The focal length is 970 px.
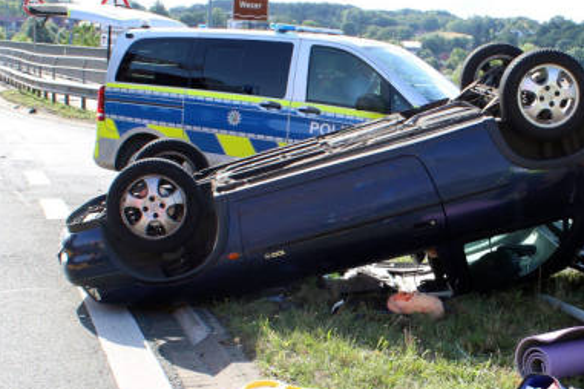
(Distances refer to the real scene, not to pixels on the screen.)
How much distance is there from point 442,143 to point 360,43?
12.0 feet

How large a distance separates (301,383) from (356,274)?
6.82 feet

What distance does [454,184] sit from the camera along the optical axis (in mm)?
6082

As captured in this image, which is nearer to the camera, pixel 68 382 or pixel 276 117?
pixel 68 382

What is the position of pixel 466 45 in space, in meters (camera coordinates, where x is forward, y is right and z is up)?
(32.70, 5.92, 5.07)

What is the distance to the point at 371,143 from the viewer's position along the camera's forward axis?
6.41 m

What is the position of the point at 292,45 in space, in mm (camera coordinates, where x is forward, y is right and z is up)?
(10021, 2, 1534)

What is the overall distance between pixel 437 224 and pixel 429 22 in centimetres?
4115

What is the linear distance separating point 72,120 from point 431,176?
18718mm

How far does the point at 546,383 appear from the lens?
4.14 metres

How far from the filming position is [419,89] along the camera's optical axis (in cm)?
922

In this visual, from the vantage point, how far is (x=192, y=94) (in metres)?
10.6

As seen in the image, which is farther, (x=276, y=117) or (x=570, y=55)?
(x=276, y=117)

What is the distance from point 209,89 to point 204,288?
4306 millimetres

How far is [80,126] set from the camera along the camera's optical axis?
22216 millimetres

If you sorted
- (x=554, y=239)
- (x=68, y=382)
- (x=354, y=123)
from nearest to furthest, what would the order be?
(x=68, y=382), (x=554, y=239), (x=354, y=123)

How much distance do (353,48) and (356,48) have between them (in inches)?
1.2

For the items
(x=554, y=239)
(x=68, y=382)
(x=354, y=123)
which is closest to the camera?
(x=68, y=382)

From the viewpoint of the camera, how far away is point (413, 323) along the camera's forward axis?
599 cm

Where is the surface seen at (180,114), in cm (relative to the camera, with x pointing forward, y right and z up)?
(1063, -120, 87)

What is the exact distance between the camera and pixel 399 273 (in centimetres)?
742

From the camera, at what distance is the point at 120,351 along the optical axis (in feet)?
19.3

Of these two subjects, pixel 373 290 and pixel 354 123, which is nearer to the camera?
pixel 373 290
